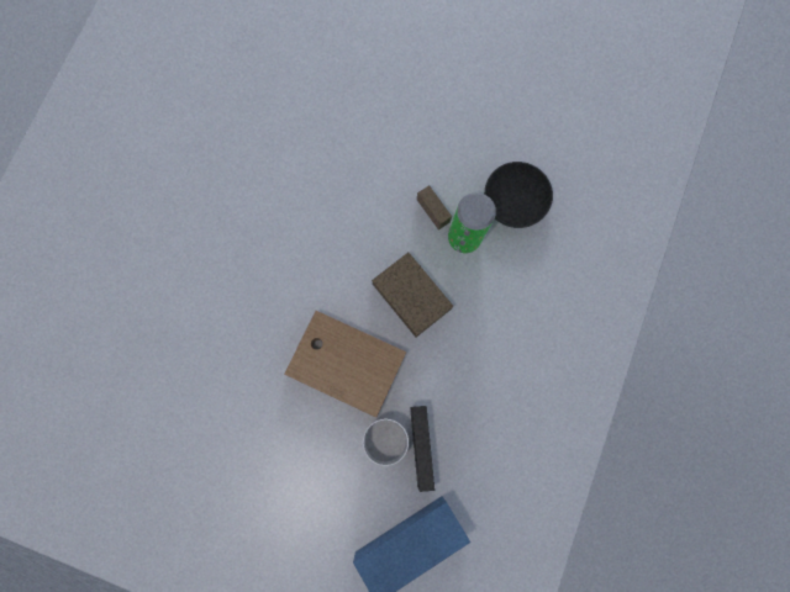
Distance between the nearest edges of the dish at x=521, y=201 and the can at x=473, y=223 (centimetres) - 2.3 centimetres
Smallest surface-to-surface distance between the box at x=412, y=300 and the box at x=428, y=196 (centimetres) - 6.4 centimetres
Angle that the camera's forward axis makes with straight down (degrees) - 11°
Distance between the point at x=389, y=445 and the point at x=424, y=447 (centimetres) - 6.9 centimetres
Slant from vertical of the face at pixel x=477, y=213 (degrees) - 90°
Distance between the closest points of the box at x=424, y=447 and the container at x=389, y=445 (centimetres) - 0.9 centimetres
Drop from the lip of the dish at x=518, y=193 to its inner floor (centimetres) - 2.2 centimetres
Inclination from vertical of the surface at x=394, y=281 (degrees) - 90°
